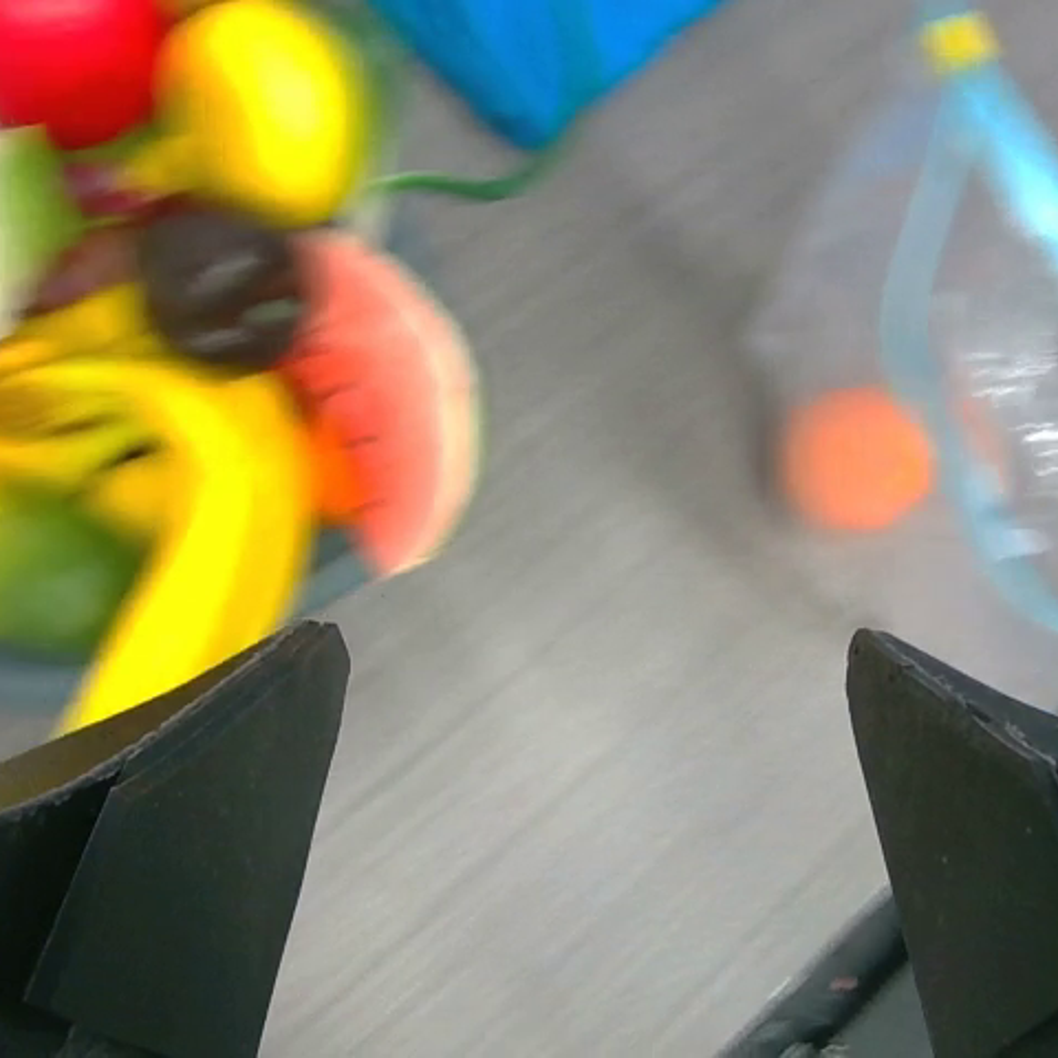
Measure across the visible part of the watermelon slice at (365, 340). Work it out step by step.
True span: about 12.4 cm
Opposite edges: (317, 235), (451, 529)
Span in pixels = sqrt((451 - 317)^2 + (529 - 235)^2) = 323 px
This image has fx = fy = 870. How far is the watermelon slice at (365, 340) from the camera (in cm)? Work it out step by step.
Depth = focal length * true span / span in pixels = 870 * 12.4 / 323 = 33.4 cm
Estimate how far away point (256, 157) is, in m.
0.294
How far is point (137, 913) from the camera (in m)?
0.082
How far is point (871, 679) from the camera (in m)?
0.135
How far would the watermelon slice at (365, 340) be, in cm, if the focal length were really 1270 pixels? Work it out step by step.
Depth = focal length * true span / span in pixels = 1270 * 12.4 / 323 = 48.8 cm
